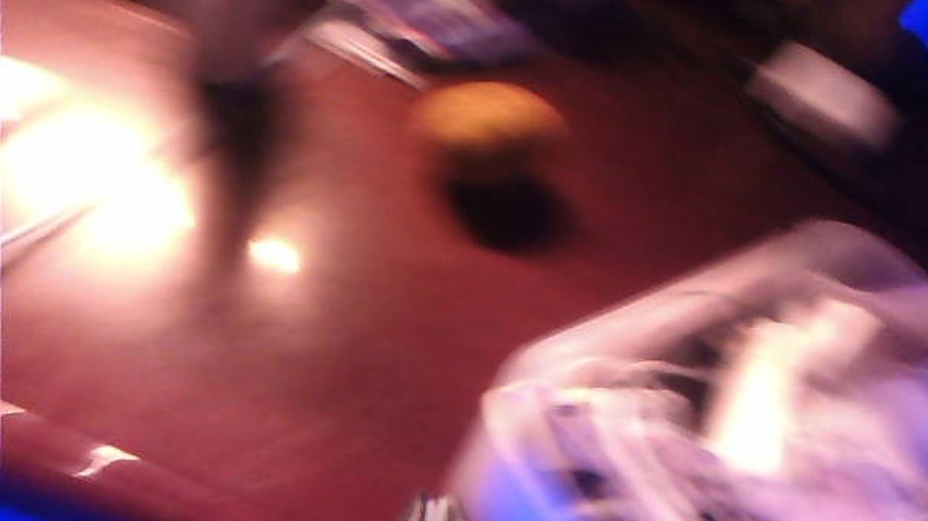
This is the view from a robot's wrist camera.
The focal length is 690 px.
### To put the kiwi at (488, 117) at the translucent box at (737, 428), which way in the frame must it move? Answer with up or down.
Down

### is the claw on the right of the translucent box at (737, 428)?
No

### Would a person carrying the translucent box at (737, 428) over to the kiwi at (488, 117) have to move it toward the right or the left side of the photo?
Left

